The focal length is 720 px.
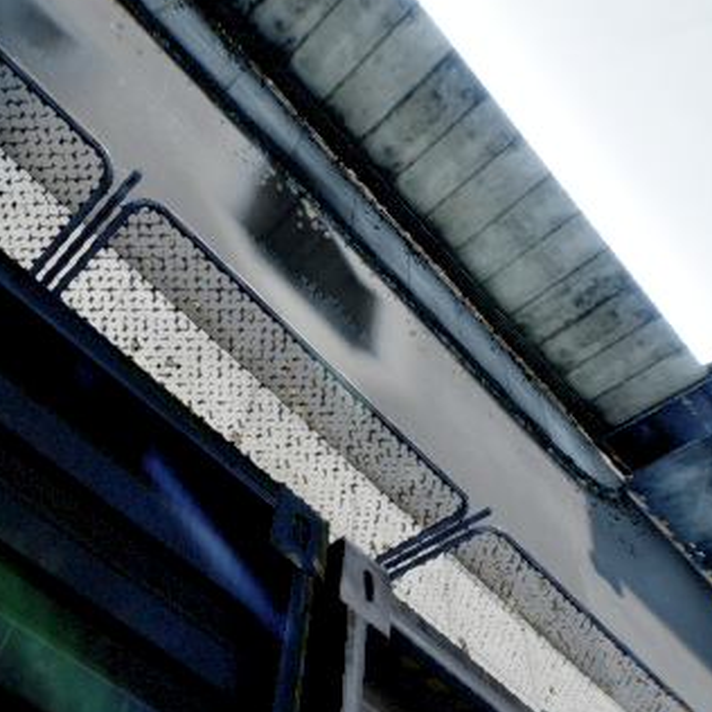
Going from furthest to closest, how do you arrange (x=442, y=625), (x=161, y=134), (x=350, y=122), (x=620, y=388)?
(x=620, y=388)
(x=350, y=122)
(x=161, y=134)
(x=442, y=625)

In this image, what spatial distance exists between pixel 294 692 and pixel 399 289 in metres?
14.8

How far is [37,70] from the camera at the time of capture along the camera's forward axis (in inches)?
377

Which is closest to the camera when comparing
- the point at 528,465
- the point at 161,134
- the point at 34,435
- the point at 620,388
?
the point at 34,435

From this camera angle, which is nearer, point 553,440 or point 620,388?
point 553,440

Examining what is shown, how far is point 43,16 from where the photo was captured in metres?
10.7

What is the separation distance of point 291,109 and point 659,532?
16334 mm

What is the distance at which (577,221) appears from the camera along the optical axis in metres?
18.8

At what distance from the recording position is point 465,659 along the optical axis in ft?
8.65

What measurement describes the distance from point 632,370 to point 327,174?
1016 cm

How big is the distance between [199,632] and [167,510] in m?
0.37

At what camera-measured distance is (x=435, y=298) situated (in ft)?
58.0

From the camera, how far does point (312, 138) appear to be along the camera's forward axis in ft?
57.3

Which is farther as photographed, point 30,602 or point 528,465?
point 528,465

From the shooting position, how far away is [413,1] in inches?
649

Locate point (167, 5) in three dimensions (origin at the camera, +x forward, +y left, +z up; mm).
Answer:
(14879, 3826, 6911)

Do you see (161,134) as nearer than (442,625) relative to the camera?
No

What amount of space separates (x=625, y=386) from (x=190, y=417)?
67.1 ft

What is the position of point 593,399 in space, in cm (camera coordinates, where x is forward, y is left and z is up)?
(2133, -662, -137)

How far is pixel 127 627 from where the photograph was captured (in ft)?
5.49

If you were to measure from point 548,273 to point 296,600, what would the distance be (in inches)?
721

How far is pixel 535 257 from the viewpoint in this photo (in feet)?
63.2

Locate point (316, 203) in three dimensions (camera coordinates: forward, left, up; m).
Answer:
(15.49, 0.89, 3.10)
